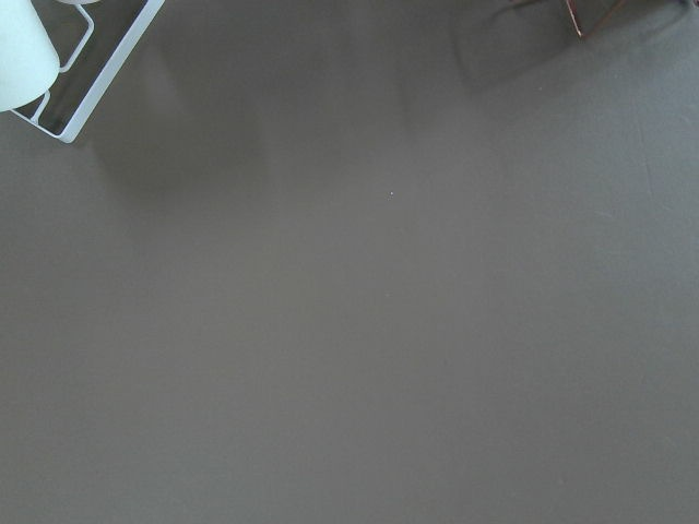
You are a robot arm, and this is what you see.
### Compute the depth of the spot at [48, 357] in camera coordinates. Answer in centimeters. No need to be exact. Tell me briefly.
36 cm from the camera.

### The spot at [424, 47] closer than 60 cm to the lens?
yep

### how far the spot at [315, 443] from the spot at [637, 324]
Answer in centimeters. No need to be exact. Tell me briefly.
Looks like 24 cm.

### Distance from the spot at [660, 329] to the spot at [48, 357] in centimeters? No need to be exact. Answer in a sentence.
I get 43 cm.

### Distance of the spot at [323, 483] relative to the spot at [424, 47] in centimeters? No need to be exact. Answer in a sentence.
I get 32 cm.

### Find the depth of the spot at [323, 483]. Answer in centimeters. No need to be exact. Answer in a sentence.
The camera is 35 cm from the spot at [323, 483].

### In this picture, how far from the camera is the spot at [637, 324] in centimeters? No need to be exact. Answer in a sentence.
It's roughly 35 cm from the lens.

